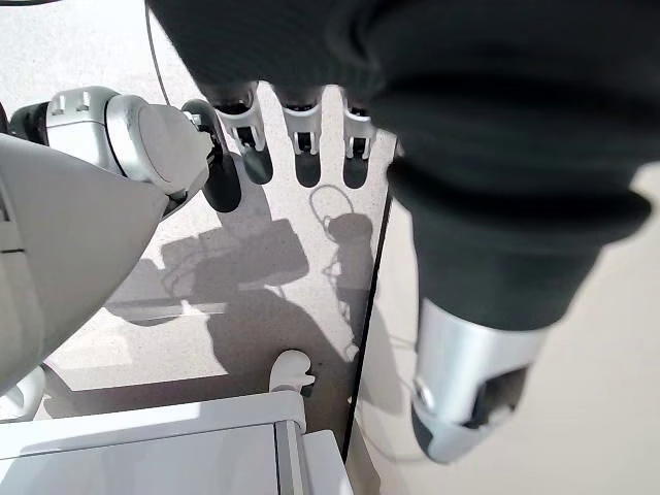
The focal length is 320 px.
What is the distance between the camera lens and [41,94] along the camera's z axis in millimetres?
520

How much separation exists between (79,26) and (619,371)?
804mm

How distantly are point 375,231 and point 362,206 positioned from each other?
0.064m

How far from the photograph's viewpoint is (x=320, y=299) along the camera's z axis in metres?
0.744

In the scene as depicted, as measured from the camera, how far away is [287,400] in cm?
65.6

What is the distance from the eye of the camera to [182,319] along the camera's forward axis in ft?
2.346

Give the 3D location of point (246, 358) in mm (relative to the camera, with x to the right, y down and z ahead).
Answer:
(-186, 208, 768)

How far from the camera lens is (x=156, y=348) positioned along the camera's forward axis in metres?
0.729

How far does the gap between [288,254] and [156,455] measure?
431 millimetres

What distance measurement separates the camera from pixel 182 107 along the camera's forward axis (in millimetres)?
537

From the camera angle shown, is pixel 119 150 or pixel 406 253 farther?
pixel 406 253

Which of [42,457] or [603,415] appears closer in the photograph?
[603,415]

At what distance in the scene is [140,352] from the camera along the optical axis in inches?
28.63

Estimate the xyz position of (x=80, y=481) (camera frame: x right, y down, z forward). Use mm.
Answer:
(-374, 322, 497)

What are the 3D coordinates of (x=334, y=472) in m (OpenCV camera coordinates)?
(0.018, 0.349, 0.559)

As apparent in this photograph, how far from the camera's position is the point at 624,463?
25.9 centimetres

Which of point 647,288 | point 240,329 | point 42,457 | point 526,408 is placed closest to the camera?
point 647,288

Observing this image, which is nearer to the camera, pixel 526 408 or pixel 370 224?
pixel 526 408

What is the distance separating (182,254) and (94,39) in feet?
1.207

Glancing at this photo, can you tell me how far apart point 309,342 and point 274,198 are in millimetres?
354

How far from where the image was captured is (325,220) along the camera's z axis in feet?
2.246

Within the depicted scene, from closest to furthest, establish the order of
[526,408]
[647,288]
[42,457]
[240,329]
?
[647,288]
[526,408]
[42,457]
[240,329]

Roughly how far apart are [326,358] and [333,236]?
1.023ft
